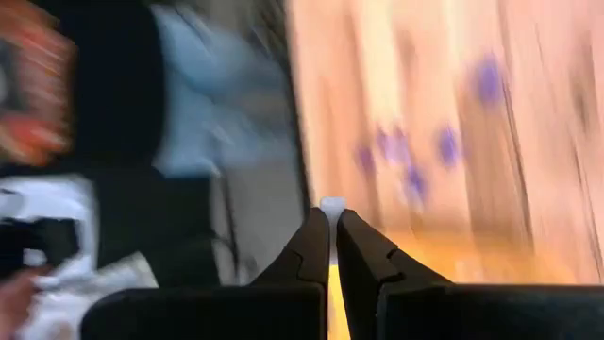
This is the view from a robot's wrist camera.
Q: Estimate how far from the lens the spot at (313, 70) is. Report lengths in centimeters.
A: 36.5 centimeters
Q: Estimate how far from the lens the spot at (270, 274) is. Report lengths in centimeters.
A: 6.2 centimeters
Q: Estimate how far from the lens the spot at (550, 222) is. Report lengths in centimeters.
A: 22.6 centimeters
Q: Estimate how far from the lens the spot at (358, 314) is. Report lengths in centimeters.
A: 7.6 centimeters
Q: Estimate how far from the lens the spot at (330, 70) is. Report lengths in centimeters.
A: 34.8 centimeters
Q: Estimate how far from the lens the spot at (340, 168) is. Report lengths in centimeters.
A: 35.4 centimeters
